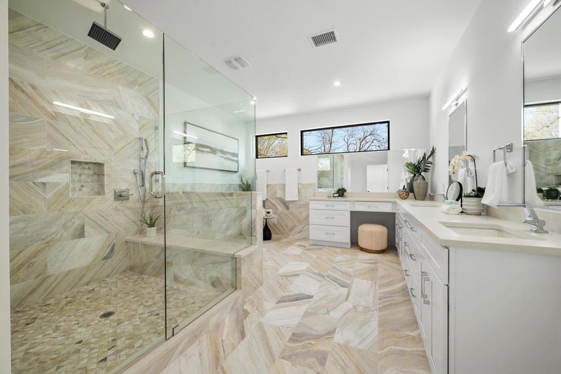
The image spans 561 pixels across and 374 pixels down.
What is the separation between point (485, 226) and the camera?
1.47 meters

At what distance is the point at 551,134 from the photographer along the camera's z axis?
1178mm

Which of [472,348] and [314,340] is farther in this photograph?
[314,340]

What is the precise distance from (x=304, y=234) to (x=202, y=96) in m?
3.44

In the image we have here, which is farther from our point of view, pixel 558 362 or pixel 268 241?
pixel 268 241

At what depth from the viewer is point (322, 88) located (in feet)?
11.6

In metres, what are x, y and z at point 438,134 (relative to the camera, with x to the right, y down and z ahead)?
(2.23, -0.75, 3.22)

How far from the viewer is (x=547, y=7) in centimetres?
119

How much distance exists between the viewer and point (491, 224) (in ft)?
4.77

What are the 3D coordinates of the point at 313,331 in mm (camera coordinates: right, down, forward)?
(240, 1050, 1655)

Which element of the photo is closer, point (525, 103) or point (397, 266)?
point (525, 103)

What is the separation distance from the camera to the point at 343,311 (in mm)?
1922

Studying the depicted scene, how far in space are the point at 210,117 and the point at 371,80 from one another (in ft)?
8.13

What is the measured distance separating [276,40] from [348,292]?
267cm

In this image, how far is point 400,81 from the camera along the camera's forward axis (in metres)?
3.30

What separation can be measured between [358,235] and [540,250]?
304 cm

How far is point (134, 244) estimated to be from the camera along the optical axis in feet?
7.38

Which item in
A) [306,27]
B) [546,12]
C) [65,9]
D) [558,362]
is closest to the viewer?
[558,362]

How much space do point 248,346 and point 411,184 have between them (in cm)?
349

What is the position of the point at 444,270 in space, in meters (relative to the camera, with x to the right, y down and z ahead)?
(0.75, 0.38, 1.04)

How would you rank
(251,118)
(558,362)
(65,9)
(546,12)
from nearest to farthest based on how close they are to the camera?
(558,362), (546,12), (65,9), (251,118)

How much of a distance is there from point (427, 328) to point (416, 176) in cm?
285

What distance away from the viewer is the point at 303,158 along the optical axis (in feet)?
15.6
